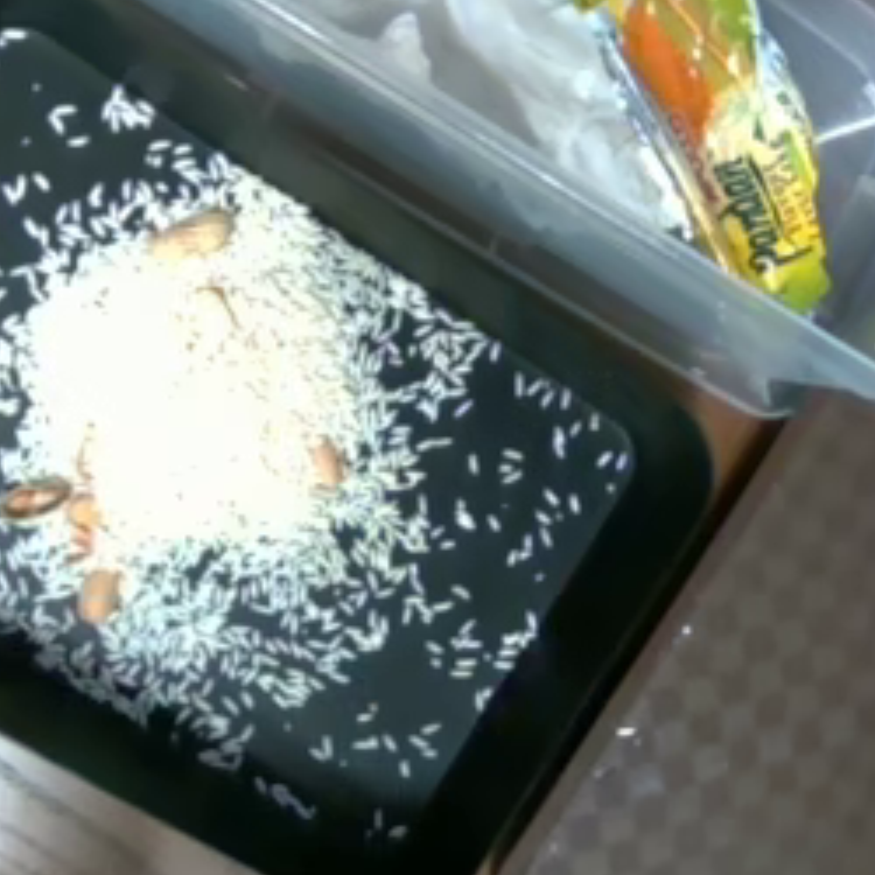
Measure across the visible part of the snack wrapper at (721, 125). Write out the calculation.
Actual size ≈ 4.8 cm
Edge pixels: (654, 150), (799, 97)
Size in pixels = √((799 - 654)² + (150 - 97)²) = 154 px
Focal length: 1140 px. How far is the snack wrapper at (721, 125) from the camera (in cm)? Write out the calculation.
Distance = focal length · actual size / size in pixels = 1140 · 4.8 / 154 = 35.5 cm
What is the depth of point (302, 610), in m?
0.368
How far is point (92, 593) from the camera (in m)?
0.356
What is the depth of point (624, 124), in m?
0.344
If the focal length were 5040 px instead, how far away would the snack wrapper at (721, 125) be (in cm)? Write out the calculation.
Distance = focal length · actual size / size in pixels = 5040 · 4.8 / 154 = 157.1 cm
